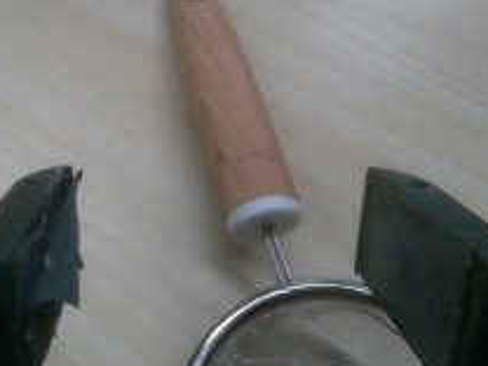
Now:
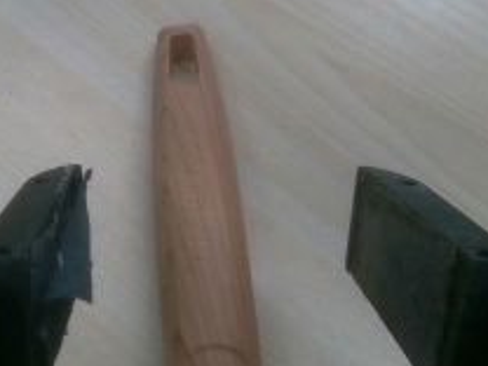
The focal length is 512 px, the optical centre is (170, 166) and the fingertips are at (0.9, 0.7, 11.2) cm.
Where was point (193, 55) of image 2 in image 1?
out of view
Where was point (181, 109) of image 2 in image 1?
[195, 14]
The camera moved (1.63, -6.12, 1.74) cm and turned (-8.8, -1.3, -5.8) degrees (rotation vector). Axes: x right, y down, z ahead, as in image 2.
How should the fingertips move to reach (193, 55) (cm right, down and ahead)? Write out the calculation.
Match in image 1: out of view, so can't triangulate
Depth ≈ 16.7 cm
Right of the camera = (x - centre x) · depth / focal length = (193 - 170) · 16.7 / 512 = 0.8 cm
Down from the camera = (y - centre y) · depth / focal length = (55 - 166) · 16.7 / 512 = -3.6 cm
Offset = (right, down, depth) - fingertips = (0.8, -3.6, 16.7) - (0.9, 0.7, 11.2) = (-0.1, -4.3, 5.5) cm
Between the fingers? no
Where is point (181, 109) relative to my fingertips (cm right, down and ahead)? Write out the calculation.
Match in image 1: (195, 14)
Lens distortion: small
With the camera's turn undone = (195, 14) rotated by (8.8, 1.3, 5.8) degrees = (229, -72)
Shift in y = -72 - 109 = -181 px
Pixels from centre = -72 - 166 = -238 px
Depth = (focal length · move down - pixels from centre · move ahead) / shift = (512 · (-6.12) - (-238) · 1.74) / (-181) = (-3133.44 - (-414.12)) / (-181) = -2719.32 / (-181) = 15.0 cm
Right of the camera = (x - centre x) · depth / focal length = (181 - 170) · 15.0 / 512 = 0.3 cm
Down from the camera = (y - centre y) · depth / focal length = (109 - 166) · 15.0 / 512 = -1.7 cm
Offset = (right, down, depth) - fingertips = (0.3, -1.7, 15.0) - (0.9, 0.7, 11.2) = (-0.6, -2.4, 3.8) cm
Between the fingers? no
